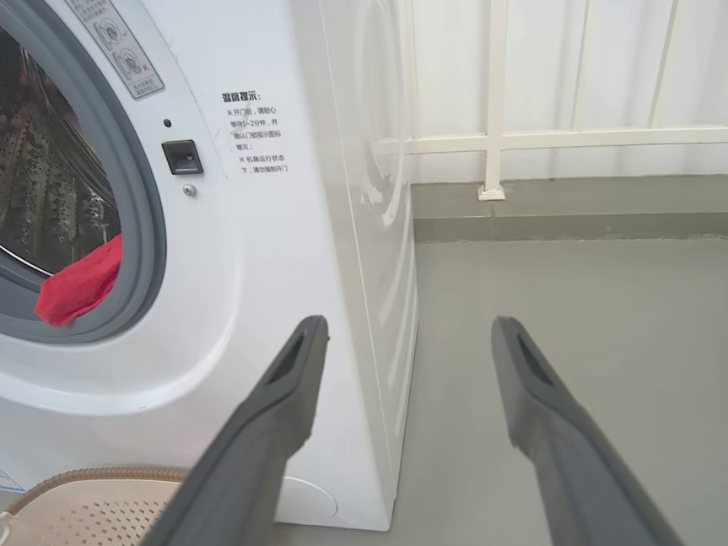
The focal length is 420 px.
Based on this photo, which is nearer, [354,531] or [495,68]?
[354,531]

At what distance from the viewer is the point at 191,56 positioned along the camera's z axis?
0.236 metres

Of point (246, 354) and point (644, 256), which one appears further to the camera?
point (644, 256)

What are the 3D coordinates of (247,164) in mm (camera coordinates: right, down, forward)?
(-71, -66, 261)

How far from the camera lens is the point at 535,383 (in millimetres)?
81

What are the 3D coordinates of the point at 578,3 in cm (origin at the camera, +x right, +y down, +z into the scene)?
(53.9, -68.0, 102.2)

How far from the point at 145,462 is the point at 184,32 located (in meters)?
0.448

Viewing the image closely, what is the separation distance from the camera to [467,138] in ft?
3.812

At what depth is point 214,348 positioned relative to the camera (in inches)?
14.28

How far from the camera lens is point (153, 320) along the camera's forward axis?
37.8 centimetres

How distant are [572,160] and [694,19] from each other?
17.05 inches

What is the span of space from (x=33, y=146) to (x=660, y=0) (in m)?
1.360

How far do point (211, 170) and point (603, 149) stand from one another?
49.83 inches

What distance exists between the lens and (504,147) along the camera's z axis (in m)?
1.152

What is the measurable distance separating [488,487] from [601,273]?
62.0 cm

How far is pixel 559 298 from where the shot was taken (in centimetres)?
86.7

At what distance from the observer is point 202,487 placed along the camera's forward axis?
63 mm

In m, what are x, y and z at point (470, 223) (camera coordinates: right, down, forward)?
(0.289, -0.136, 1.121)

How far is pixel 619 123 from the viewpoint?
1124 millimetres

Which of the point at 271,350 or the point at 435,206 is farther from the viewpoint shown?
the point at 435,206

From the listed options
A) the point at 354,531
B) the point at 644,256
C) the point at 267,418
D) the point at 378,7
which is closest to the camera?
the point at 267,418

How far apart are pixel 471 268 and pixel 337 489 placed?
0.696m

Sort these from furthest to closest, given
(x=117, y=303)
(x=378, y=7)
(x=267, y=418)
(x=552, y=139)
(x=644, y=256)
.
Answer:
(x=552, y=139)
(x=644, y=256)
(x=378, y=7)
(x=117, y=303)
(x=267, y=418)
